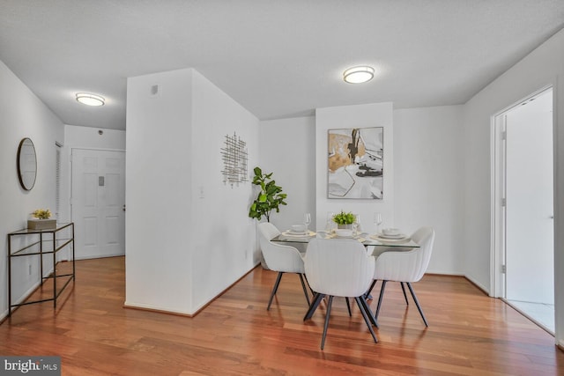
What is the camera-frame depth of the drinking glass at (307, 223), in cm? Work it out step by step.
Opposite edges: (307, 212), (307, 231)
Real span across the view ≈ 21.4 cm
Span in pixels = 231 - 212 = 19 px
Focal length ≈ 280 px
Depth = focal length · real span / span in pixels = 280 · 21.4 / 19 = 315.4 cm
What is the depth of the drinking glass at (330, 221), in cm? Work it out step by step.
Opposite edges: (331, 211), (329, 232)
Real span across the view ≈ 23.6 cm
Span in pixels = √((331 - 329)² + (232 - 211)²) = 21 px
Depth = focal length · real span / span in pixels = 280 · 23.6 / 21 = 314.7 cm
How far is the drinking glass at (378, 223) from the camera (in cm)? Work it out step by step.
Opposite edges: (378, 212), (378, 233)
Real span across the view ≈ 22.9 cm
Span in pixels = 233 - 212 = 21 px
Depth = focal length · real span / span in pixels = 280 · 22.9 / 21 = 305.3 cm
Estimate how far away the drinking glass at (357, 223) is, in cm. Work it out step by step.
Opposite edges: (357, 213), (357, 235)
Real span across the view ≈ 23.3 cm
Span in pixels = 235 - 213 = 22 px
Depth = focal length · real span / span in pixels = 280 · 23.3 / 22 = 296.5 cm
